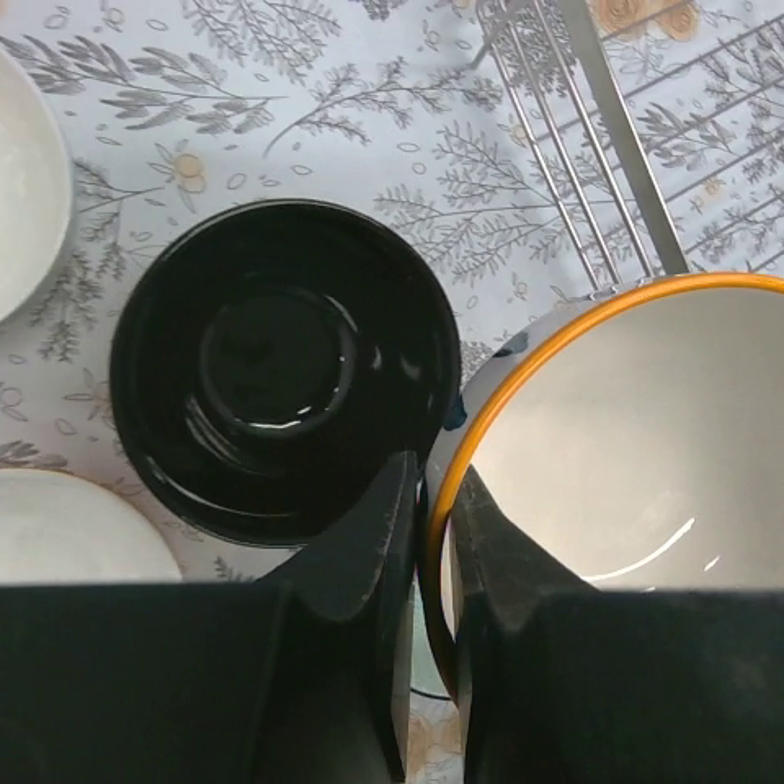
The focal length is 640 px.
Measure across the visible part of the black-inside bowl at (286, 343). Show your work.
True size ≈ 11.0 cm
Edges: (132, 465), (425, 263)
Size in pixels = √((425 − 132)² + (465 − 263)²) = 356 px
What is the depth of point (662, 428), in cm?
16.9
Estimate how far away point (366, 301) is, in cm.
23.0
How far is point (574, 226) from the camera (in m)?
0.35
